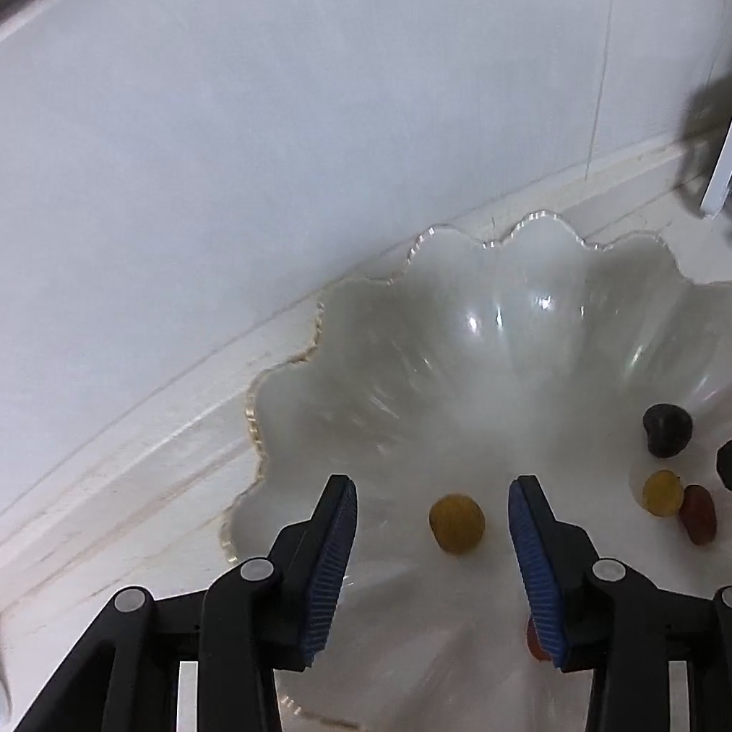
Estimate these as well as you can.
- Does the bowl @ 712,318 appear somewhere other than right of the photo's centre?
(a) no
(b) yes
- (a) no
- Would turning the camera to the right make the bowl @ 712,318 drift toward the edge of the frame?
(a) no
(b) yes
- (a) no
